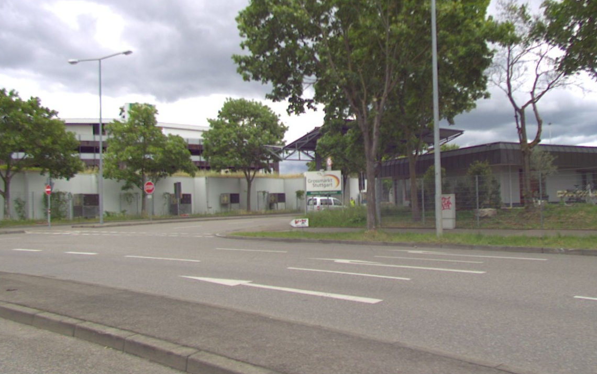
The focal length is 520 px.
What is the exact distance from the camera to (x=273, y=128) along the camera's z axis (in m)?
60.1

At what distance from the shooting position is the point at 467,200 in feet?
82.7

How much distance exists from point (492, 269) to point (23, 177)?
45.6 metres

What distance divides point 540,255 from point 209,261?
849cm

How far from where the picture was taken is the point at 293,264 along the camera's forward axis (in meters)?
11.8

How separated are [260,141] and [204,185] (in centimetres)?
796

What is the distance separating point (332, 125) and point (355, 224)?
12.6 m

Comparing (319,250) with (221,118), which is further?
(221,118)

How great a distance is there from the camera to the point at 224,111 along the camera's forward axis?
60.4 meters

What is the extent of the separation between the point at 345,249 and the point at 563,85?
11.4 m

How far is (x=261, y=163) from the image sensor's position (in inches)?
2548

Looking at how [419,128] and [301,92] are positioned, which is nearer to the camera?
[301,92]

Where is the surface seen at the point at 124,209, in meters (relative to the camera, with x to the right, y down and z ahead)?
(-17.40, 2.22, 53.56)

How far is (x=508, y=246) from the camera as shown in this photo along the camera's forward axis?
47.9 feet

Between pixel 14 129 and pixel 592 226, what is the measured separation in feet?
130

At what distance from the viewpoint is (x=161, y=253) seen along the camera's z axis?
16.6 m

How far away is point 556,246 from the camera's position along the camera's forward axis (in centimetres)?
1386

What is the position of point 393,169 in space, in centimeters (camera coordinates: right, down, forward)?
(656, -118, 3579)

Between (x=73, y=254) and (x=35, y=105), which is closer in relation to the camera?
(x=73, y=254)

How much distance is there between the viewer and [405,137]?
25.1m

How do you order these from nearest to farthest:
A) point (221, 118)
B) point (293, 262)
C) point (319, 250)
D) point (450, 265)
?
1. point (450, 265)
2. point (293, 262)
3. point (319, 250)
4. point (221, 118)

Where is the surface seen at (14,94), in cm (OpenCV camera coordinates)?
(-2203, -696, 4186)

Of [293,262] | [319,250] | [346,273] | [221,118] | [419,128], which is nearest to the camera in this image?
[346,273]
